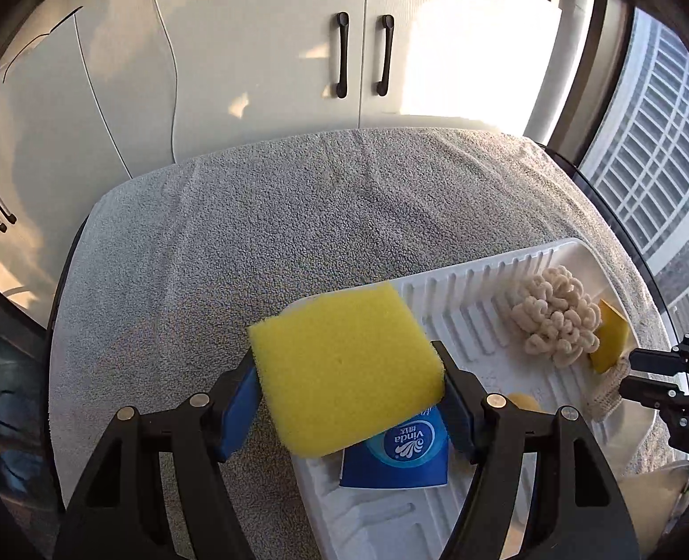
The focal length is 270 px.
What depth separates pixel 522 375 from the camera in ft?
0.488

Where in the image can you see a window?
[650,170]

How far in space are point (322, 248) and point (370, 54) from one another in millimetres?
299

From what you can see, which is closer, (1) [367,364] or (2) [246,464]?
(1) [367,364]

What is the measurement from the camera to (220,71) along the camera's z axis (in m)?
0.246

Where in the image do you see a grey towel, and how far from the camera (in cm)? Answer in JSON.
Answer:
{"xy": [304, 214], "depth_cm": 22.1}

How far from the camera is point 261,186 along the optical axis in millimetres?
242

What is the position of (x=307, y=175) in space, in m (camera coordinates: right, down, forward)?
(-0.036, -0.101, 0.250)

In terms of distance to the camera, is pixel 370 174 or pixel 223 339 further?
pixel 370 174

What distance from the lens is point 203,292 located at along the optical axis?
180mm

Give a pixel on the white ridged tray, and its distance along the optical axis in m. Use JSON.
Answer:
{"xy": [464, 298], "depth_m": 0.172}

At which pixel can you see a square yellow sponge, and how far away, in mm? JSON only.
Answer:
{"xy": [344, 369], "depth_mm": 93}

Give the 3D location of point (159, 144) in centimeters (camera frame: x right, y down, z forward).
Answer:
(-27.3, -19.8, 29.8)

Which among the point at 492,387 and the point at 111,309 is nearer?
the point at 492,387

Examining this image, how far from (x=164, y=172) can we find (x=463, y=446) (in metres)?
0.369

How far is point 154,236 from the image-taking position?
208 millimetres

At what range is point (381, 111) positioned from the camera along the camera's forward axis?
1.196 ft

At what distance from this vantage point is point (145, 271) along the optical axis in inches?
7.42

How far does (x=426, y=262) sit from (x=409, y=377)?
12.3cm

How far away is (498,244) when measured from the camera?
21.0 centimetres

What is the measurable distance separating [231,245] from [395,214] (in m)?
0.137
